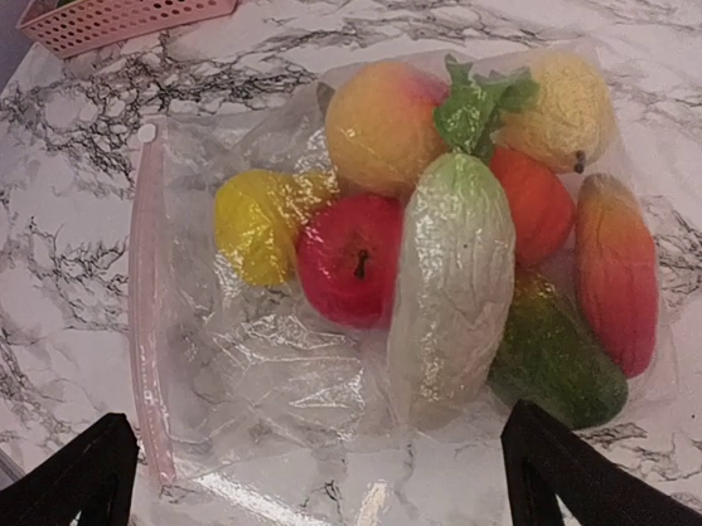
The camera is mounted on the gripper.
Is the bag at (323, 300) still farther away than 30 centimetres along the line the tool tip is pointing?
no
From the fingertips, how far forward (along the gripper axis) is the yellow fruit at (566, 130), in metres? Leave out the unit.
0.122
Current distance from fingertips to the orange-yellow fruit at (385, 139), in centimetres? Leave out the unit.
14.3
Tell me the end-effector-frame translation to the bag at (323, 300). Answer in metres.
0.004 right; 0.050 down; 0.122 forward
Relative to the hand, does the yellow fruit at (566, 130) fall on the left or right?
right
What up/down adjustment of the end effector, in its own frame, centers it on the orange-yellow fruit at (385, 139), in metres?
0.033 up
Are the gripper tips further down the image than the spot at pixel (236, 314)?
yes
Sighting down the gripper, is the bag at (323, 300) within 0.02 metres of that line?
no
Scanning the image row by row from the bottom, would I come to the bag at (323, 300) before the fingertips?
no
